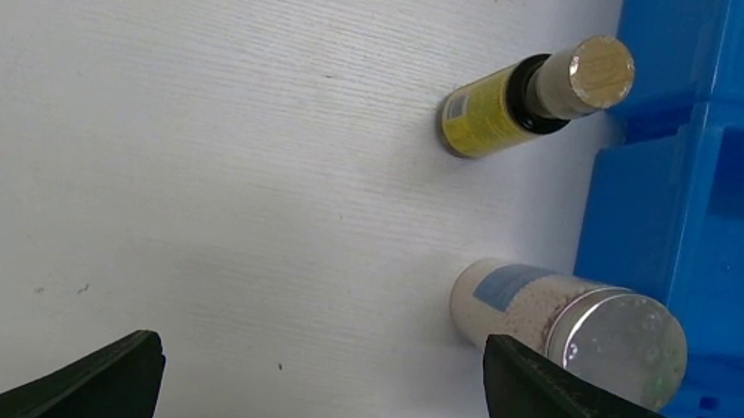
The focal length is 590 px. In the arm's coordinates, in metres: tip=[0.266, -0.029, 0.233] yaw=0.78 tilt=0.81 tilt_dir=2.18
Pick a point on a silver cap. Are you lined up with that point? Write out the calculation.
Silver cap: at (615, 338)
Going straight down, the gripper lands at: (275, 275)
Offset right in the image: about 0.133 m
Offset up in the image: about -0.016 m
Image right, in the arm's axes = (cos(yaw), sin(yaw)) = (cos(0.78), sin(0.78)) = (0.711, 0.703)
Image up, in the arm's axes = (-sin(yaw), cos(yaw)) = (-0.703, 0.711)
Move = offset right * image right + offset up * image up = 0.133 * (0.711, 0.703) + (-0.016) * (-0.703, 0.711) = (0.106, 0.082) m
New position = tip + move = (0.266, -0.029) + (0.106, 0.082) = (0.372, 0.053) m
Distance to move = sqrt(0.106^2 + 0.082^2) = 0.134 m
Lined up (within 0.02 m)? 0.134 >= 0.02, so no
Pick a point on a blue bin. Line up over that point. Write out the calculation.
Blue bin: at (725, 21)
Going straight down, the gripper lands at: (275, 275)
Offset right in the image: about 0.207 m
Offset up in the image: about 0.126 m
Image right, in the arm's axes = (cos(yaw), sin(yaw)) = (cos(0.78), sin(0.78)) = (0.711, 0.703)
Image up, in the arm's axes = (-sin(yaw), cos(yaw)) = (-0.703, 0.711)
Move = offset right * image right + offset up * image up = 0.207 * (0.711, 0.703) + 0.126 * (-0.703, 0.711) = (0.059, 0.235) m
New position = tip + move = (0.266, -0.029) + (0.059, 0.235) = (0.325, 0.206) m
Distance to move = sqrt(0.059^2 + 0.235^2) = 0.242 m
Lined up before the move (within 0.02 m)? 0.242 >= 0.02, so no
